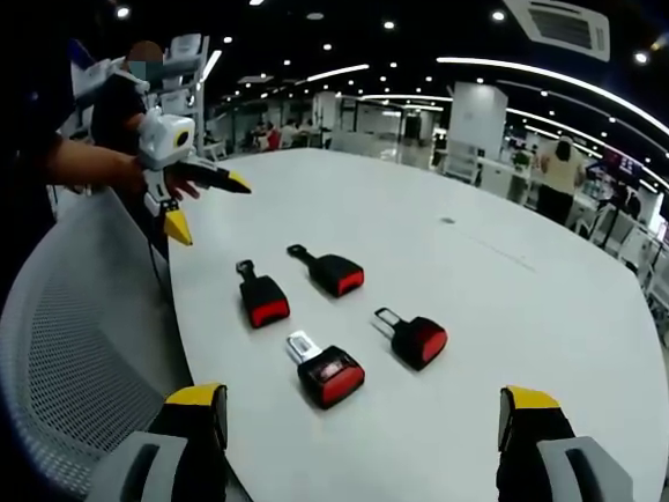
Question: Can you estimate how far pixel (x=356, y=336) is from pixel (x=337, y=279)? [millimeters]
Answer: Approximately 80 mm.

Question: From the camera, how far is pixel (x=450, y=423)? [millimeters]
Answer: Approximately 166 mm.

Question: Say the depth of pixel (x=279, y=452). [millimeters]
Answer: Approximately 149 mm.

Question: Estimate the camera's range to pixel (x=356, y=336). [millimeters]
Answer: Approximately 269 mm.

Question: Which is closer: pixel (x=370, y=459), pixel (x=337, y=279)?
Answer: Pixel (x=370, y=459).

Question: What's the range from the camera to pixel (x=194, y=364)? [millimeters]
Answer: Approximately 221 mm.

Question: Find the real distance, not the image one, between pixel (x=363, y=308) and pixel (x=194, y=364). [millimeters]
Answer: Approximately 222 mm.

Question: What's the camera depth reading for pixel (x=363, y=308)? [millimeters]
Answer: Approximately 310 mm.

